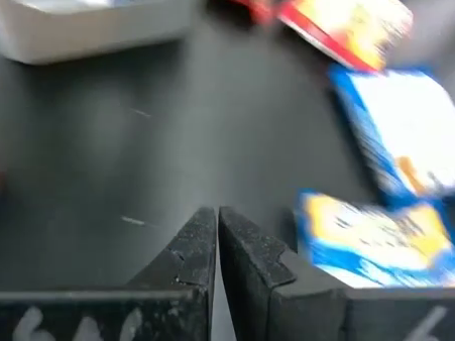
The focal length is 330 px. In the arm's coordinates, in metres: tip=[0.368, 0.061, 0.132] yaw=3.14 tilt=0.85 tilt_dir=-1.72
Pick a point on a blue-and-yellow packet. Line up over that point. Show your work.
Blue-and-yellow packet: pixel (380, 248)
Where the gripper would land: (172, 279)
Gap right in the image ≈ 0.140 m
Gap up in the image ≈ 0.017 m
Image right, in the arm's axes = (cos(yaw), sin(yaw)) = (cos(3.14), sin(3.14)) = (-1.000, 0.002)
Image up, in the arm's axes = (-sin(yaw), cos(yaw)) = (-0.002, -1.000)
Move = gap right × image right + gap up × image up = 0.140 × (-1.000, 0.002) + 0.017 × (-0.002, -1.000) = (-0.140, -0.017) m
Goal = tip + move = (0.368, 0.061) + (-0.140, -0.017) = (0.228, 0.044) m
Distance to move = √((-0.140)² + (-0.017)²) = 0.141 m
Lined up already (within 0.02 m)? 0.141 ≥ 0.02, so no
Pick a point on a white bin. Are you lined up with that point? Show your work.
White bin: pixel (44, 28)
Where the gripper would land: (172, 279)
Gap right in the image ≈ -0.107 m
Gap up in the image ≈ 0.171 m
Image right, in the arm's axes = (cos(yaw), sin(yaw)) = (cos(3.14), sin(3.14)) = (-1.000, 0.002)
Image up, in the arm's axes = (-sin(yaw), cos(yaw)) = (-0.002, -1.000)
Move = gap right × image right + gap up × image up = -0.107 × (-1.000, 0.002) + 0.171 × (-0.002, -1.000) = (0.107, -0.171) m
Goal = tip + move = (0.368, 0.061) + (0.107, -0.171) = (0.475, -0.110) m
Distance to move = √(0.107² + (-0.171)²) = 0.202 m
Lined up (within 0.02 m)? 0.202 ≥ 0.02, so no
